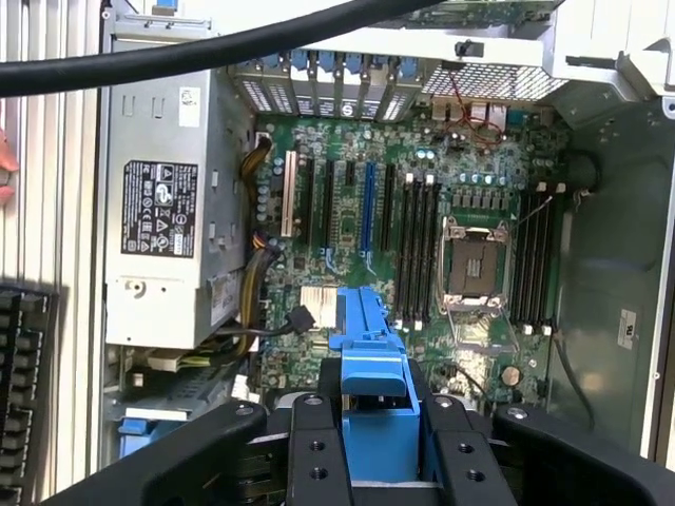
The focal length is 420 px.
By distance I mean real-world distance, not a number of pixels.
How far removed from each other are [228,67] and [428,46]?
150mm

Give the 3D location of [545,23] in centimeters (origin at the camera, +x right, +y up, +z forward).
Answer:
(20.5, 23.0, 40.3)

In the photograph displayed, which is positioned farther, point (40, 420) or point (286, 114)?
point (40, 420)

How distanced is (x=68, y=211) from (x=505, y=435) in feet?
1.635

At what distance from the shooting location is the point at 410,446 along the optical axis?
11.0 cm

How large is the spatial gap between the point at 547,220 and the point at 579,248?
44 millimetres

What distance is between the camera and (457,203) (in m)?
0.432

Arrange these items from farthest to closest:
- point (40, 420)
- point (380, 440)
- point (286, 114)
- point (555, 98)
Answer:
point (40, 420)
point (286, 114)
point (555, 98)
point (380, 440)

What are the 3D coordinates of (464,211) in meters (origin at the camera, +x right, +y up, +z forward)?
(0.134, 0.049, 0.438)

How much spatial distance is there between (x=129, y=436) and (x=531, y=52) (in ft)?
1.302

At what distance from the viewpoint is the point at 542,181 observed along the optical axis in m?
0.437

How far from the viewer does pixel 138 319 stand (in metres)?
0.291

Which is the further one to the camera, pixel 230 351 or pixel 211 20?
pixel 230 351

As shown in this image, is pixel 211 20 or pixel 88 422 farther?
pixel 88 422

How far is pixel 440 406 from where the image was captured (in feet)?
0.352

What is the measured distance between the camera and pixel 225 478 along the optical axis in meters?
0.095

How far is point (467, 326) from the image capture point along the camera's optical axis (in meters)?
0.449

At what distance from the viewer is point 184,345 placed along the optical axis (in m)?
0.293

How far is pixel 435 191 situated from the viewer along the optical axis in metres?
0.429

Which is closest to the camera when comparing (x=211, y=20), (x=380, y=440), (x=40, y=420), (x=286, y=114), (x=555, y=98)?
(x=380, y=440)

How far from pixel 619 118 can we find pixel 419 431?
0.348 meters

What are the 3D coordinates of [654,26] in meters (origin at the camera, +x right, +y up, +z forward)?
(0.342, 0.249, 0.444)

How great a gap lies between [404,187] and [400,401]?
338 millimetres
